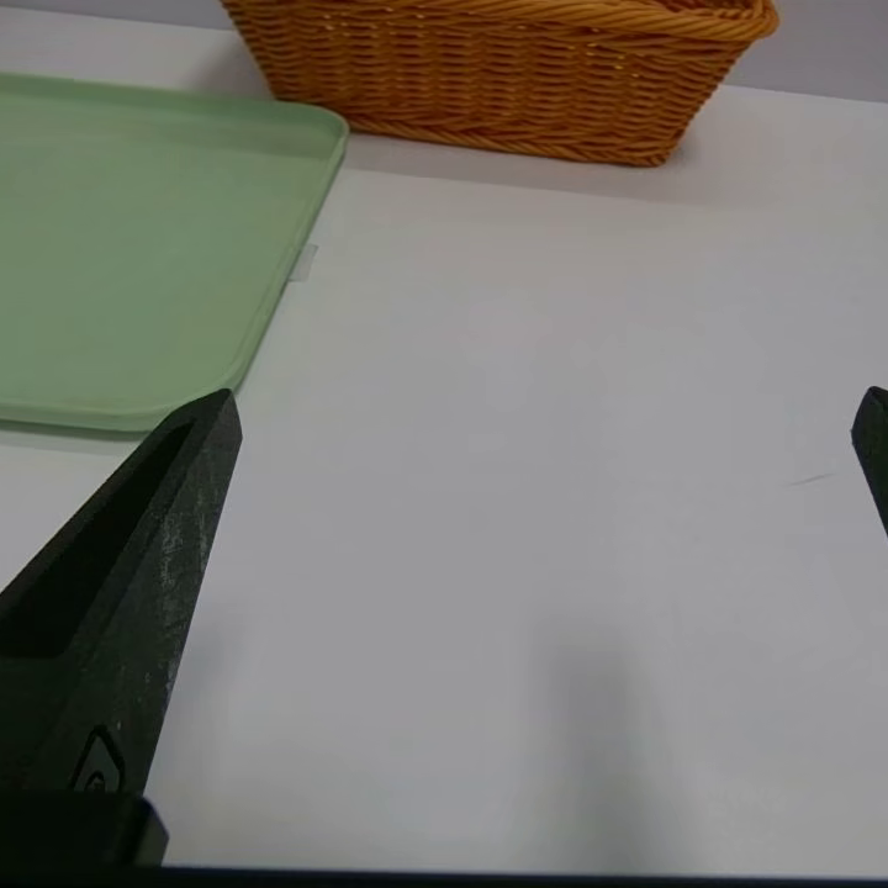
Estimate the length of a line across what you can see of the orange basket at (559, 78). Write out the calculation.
Real size ~ 23.9 cm
Edge pixels: (269, 83), (719, 83)
Apparent size = 719 - 269 = 450 px
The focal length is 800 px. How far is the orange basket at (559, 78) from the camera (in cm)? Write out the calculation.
Distance = focal length * real size / apparent size = 800 * 23.9 / 450 = 42.5 cm
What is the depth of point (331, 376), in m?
0.286
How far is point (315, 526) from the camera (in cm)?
23.6
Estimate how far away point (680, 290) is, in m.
0.350
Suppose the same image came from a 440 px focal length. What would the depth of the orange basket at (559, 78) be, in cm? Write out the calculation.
Distance = focal length * real size / apparent size = 440 * 23.9 / 450 = 23.4 cm
